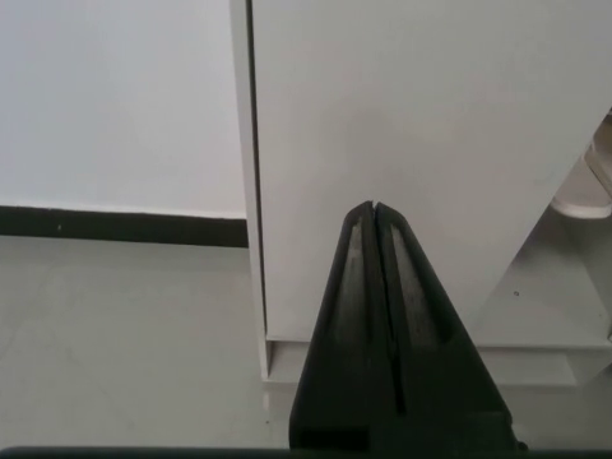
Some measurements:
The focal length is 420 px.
Measured from the camera, the grey floor at (86, 344) is 620 mm away.
The vector from the grey floor at (86, 344) to the spot at (263, 375) has a length of 263 mm.
Measured from the camera, the spot at (190, 163) is 627 mm away.
The camera's distance to the spot at (593, 255) comes out to 573 mm.
Taking depth into account, the spot at (102, 324) and the spot at (59, 32) are 390 mm apart.
